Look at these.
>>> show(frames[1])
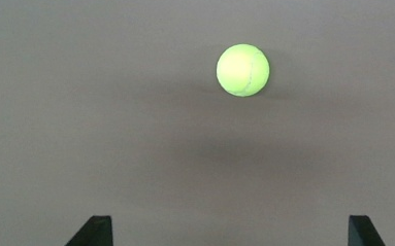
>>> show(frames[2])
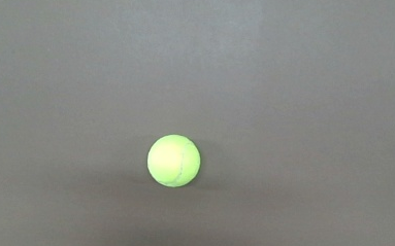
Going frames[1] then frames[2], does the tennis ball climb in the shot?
No
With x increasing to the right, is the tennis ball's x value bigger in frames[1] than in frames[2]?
Yes
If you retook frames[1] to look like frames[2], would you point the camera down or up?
Up
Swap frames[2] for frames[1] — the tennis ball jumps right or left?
Right
